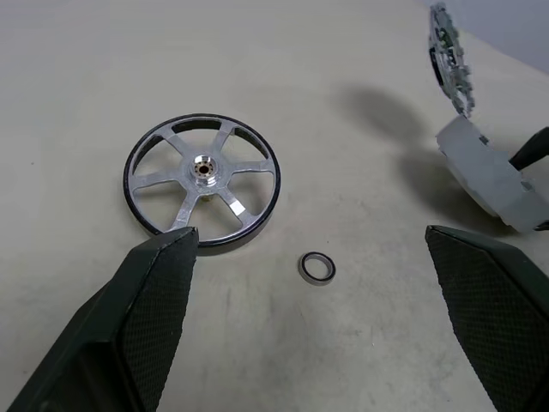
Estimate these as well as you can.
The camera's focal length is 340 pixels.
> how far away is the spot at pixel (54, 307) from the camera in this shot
0.138 m
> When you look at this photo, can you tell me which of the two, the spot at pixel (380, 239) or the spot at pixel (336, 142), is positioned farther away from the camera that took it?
the spot at pixel (336, 142)
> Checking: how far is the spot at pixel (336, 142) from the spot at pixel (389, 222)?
0.081 m
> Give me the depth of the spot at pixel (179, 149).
0.179 m
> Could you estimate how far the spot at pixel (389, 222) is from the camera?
0.220 m
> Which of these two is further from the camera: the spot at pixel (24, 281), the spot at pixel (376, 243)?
the spot at pixel (376, 243)
